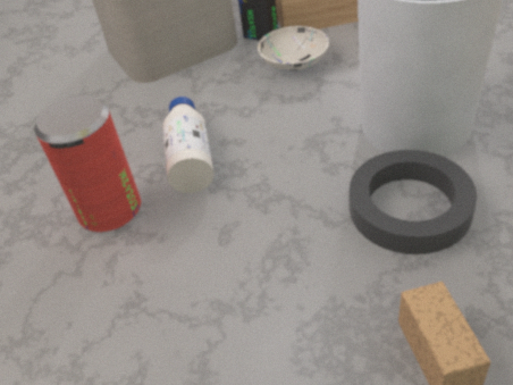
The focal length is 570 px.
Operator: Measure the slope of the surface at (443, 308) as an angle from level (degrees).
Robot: 0
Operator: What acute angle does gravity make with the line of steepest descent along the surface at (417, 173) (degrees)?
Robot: 0
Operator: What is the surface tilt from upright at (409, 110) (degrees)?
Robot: 2
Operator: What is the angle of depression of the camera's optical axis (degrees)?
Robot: 44
